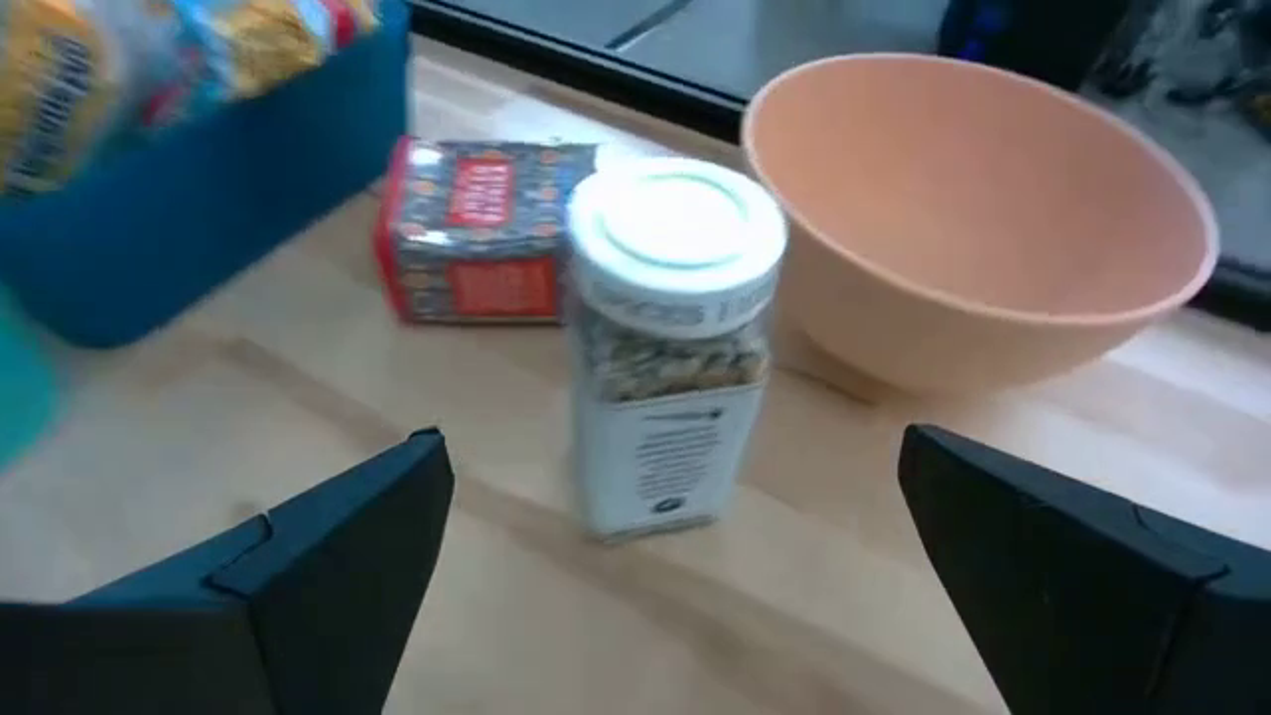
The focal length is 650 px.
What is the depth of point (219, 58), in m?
0.215
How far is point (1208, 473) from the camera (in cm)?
22.7
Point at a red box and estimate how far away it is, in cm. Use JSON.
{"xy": [487, 231], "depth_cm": 22.6}
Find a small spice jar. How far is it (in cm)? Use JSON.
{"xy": [676, 348], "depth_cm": 13.2}
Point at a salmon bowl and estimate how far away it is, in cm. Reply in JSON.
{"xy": [984, 209], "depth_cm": 26.2}
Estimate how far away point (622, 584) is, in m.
0.191
